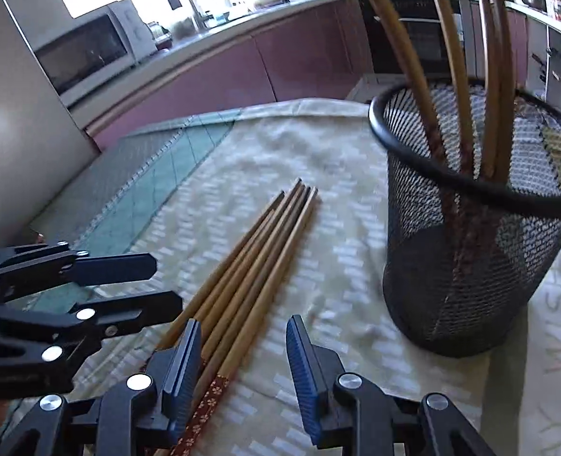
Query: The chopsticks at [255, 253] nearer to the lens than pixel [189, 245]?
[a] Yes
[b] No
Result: a
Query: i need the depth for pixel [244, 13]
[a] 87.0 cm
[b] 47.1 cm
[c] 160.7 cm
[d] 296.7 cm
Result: c
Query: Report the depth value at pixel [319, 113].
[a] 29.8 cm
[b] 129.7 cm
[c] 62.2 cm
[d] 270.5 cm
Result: a
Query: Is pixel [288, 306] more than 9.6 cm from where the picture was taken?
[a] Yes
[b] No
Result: a
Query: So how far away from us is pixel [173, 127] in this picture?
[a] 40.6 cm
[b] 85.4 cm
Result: a
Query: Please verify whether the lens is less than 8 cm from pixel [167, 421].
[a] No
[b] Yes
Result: b
